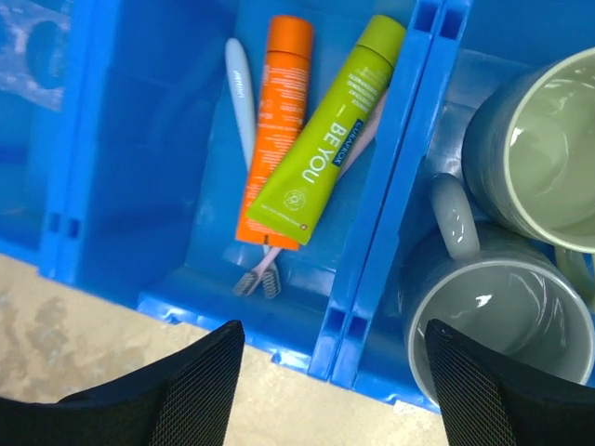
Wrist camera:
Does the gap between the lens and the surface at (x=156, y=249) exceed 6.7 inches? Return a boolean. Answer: true
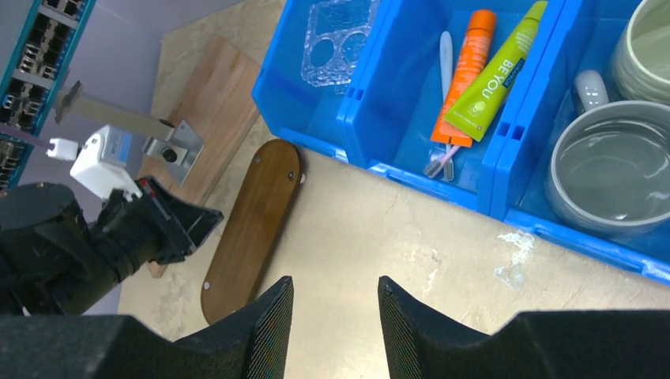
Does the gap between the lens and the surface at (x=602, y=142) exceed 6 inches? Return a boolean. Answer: true
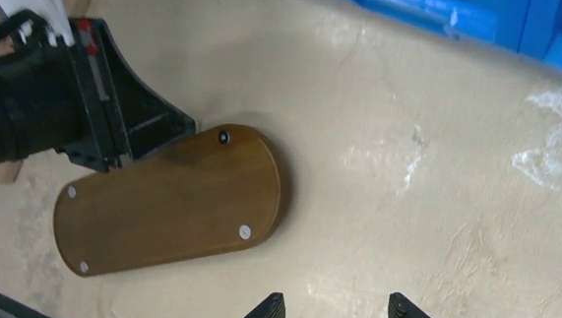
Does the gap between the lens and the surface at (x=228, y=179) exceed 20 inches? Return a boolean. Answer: false
